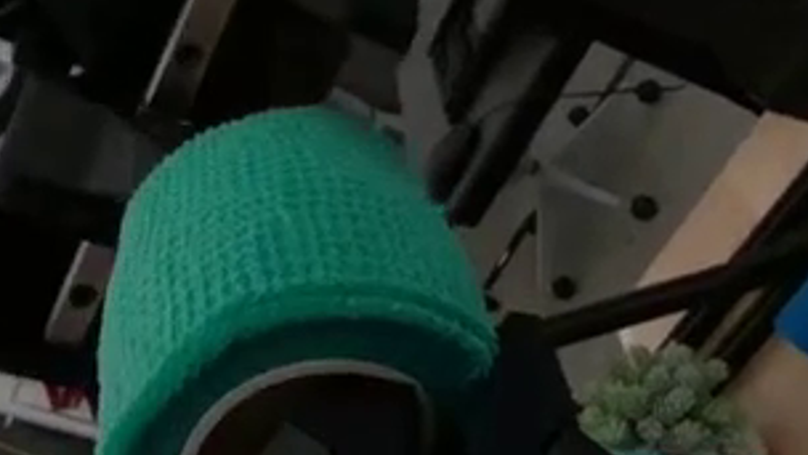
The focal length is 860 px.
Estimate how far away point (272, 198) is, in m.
0.100
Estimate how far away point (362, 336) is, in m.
0.086
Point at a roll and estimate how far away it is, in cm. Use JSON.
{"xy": [293, 275], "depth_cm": 8.7}
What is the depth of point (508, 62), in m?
1.078
